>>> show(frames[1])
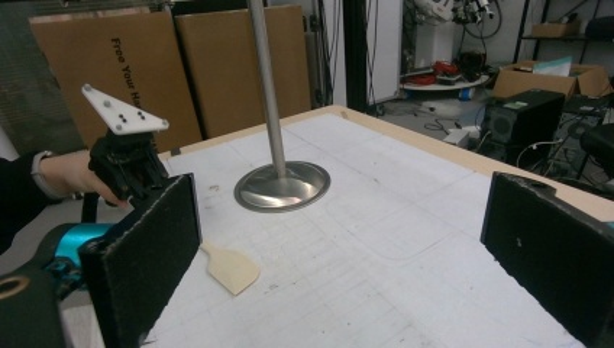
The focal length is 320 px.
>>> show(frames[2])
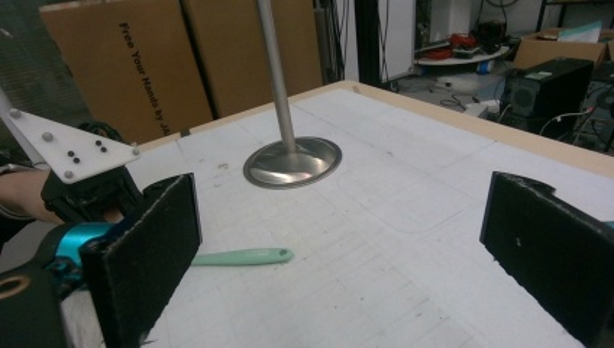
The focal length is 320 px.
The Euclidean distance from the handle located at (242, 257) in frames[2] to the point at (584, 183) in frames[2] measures 37 cm.
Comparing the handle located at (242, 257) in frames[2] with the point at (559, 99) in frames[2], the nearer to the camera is the handle located at (242, 257) in frames[2].
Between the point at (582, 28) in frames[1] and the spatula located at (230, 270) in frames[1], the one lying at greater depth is the point at (582, 28) in frames[1].
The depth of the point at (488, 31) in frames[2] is 279 cm.
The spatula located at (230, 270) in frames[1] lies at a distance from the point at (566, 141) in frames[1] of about 174 cm.
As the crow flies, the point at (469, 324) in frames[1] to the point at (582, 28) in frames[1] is 337 cm.
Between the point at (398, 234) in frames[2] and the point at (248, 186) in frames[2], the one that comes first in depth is the point at (398, 234) in frames[2].
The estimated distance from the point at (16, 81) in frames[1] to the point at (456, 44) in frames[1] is 397 cm.
